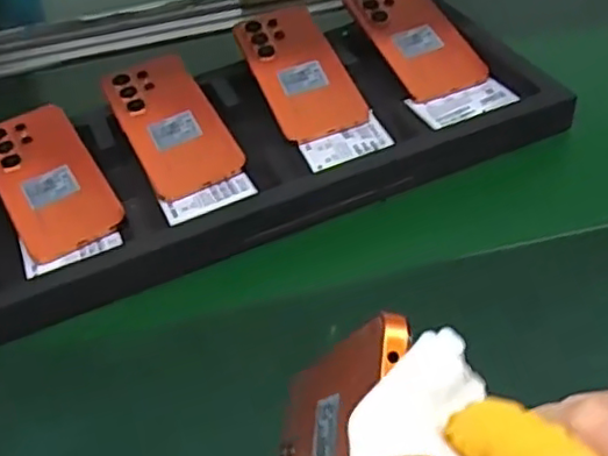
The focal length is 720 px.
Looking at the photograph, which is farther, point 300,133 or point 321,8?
point 321,8

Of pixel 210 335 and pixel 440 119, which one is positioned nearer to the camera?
pixel 210 335

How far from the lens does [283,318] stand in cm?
49.4

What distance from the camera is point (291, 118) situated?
0.611m

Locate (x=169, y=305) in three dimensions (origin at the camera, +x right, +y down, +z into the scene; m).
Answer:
(-0.103, 0.059, 0.551)

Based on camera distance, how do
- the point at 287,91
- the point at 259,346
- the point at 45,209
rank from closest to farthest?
the point at 259,346, the point at 45,209, the point at 287,91

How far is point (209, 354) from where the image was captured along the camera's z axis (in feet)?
1.591

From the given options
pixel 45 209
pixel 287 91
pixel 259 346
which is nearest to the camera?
pixel 259 346

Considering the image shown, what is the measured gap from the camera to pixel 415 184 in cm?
59.1

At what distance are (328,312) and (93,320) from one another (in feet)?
0.582

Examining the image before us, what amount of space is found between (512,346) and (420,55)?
1.050 ft

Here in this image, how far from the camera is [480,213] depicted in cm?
62.8

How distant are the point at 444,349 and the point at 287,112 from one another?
41.6cm

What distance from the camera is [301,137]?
602 millimetres

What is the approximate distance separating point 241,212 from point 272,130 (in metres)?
0.087

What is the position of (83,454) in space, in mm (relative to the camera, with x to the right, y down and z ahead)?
(-130, 134, 426)

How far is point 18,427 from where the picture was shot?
436 millimetres

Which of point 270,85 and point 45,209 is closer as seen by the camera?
point 45,209

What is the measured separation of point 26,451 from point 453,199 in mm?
380

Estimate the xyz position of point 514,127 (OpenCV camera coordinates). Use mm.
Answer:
(166, -79, 567)

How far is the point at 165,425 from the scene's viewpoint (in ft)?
1.453

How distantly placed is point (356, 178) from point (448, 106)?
0.112 meters

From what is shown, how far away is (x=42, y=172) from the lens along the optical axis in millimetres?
583
